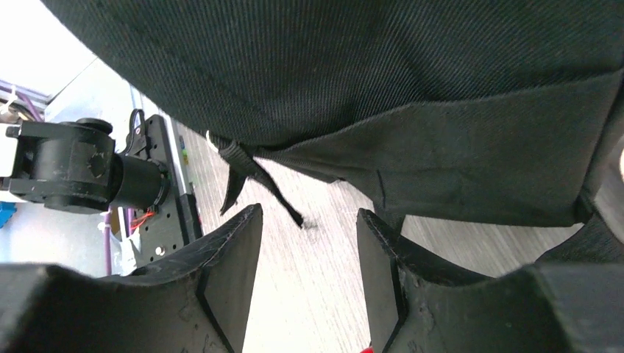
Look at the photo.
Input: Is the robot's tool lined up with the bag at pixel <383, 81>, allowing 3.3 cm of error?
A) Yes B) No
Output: B
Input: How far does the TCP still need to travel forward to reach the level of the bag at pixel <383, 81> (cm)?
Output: 0.7 cm.
